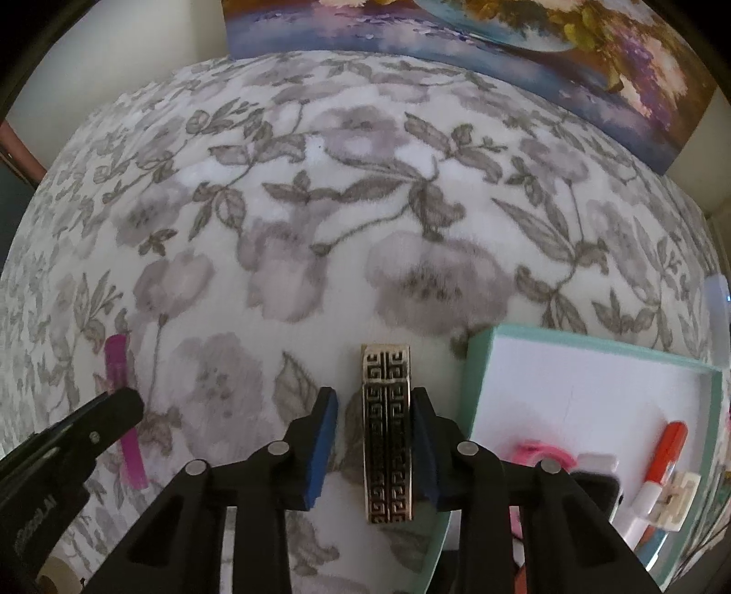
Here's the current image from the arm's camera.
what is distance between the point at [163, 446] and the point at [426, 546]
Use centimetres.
15.4 cm
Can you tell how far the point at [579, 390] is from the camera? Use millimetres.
121 mm
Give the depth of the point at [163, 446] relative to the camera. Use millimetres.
117 mm
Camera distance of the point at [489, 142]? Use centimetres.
16.2 cm
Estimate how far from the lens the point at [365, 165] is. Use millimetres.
154 mm
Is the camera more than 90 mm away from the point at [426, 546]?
yes
